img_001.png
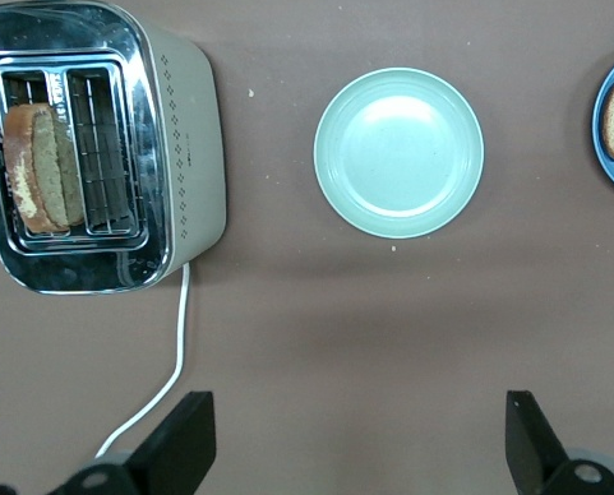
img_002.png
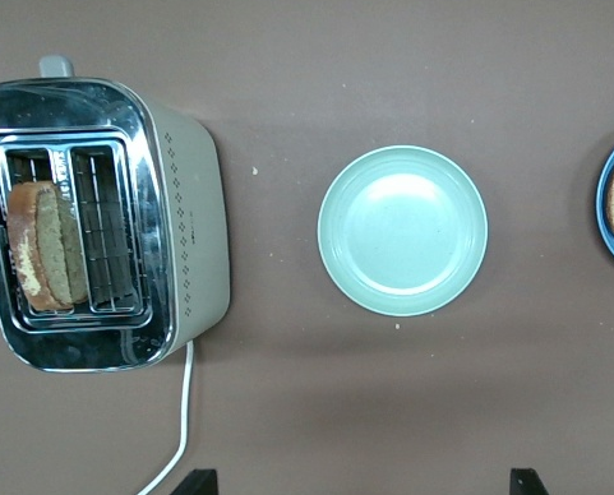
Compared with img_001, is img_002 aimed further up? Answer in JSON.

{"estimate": "yes"}

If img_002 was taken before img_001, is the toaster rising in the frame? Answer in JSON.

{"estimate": "yes"}

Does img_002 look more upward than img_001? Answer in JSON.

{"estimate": "yes"}

